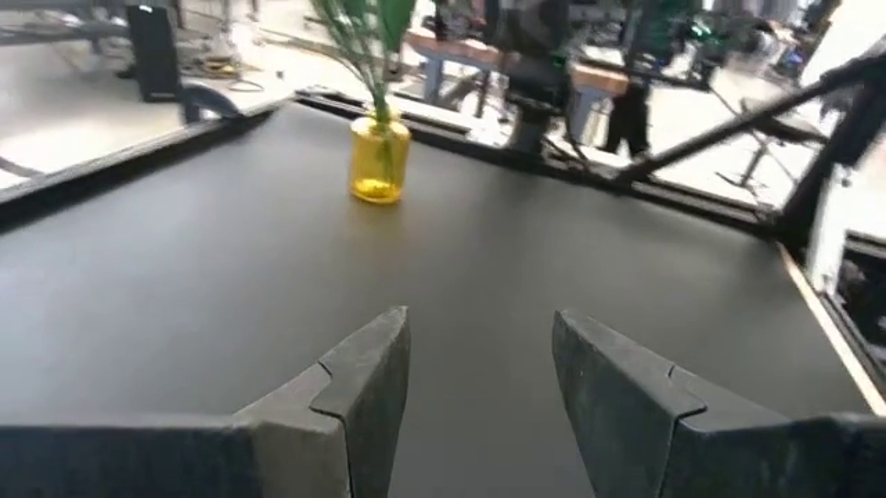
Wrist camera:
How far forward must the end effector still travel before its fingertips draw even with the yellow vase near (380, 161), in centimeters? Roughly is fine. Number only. 38
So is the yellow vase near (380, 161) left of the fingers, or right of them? left
